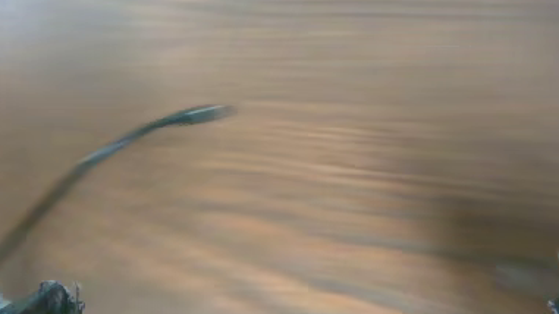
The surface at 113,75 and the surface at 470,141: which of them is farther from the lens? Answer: surface at 113,75
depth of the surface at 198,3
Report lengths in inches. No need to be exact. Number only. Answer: 15
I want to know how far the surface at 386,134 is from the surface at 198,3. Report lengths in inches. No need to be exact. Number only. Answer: 8
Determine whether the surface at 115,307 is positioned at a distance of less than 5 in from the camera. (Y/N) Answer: N.
